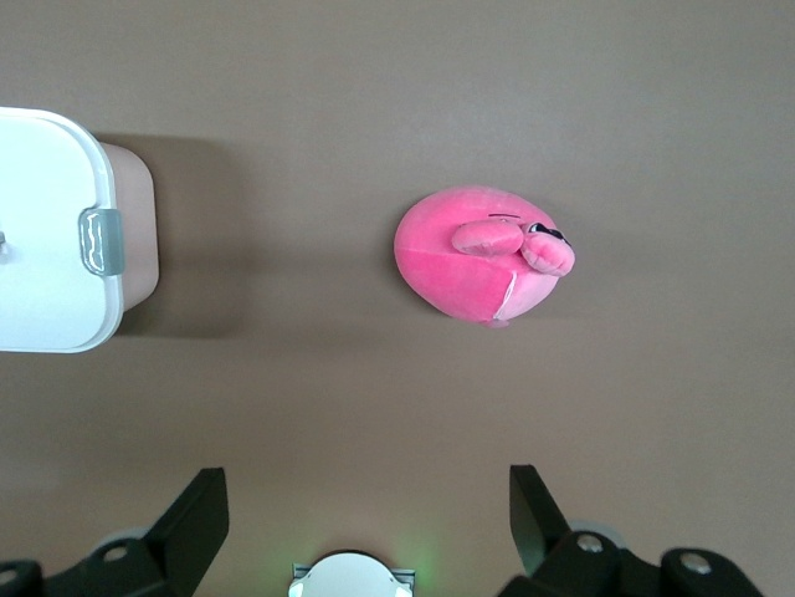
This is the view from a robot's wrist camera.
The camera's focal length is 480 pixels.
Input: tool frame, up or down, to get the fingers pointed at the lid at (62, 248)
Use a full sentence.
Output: In the gripper's own frame, the vertical direction toward the lid at (62, 248) is up.
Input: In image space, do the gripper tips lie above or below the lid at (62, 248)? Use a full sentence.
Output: In the image, the gripper tips are below the lid at (62, 248).
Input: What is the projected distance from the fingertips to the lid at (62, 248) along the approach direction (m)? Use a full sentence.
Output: The fingertips would draw even with the lid at (62, 248) after a forward move of 0.312m.
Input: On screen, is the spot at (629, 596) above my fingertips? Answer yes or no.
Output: No.
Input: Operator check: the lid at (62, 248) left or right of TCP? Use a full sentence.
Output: The side of the gripper that the lid at (62, 248) is on is the left.
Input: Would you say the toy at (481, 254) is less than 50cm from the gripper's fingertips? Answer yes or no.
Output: Yes
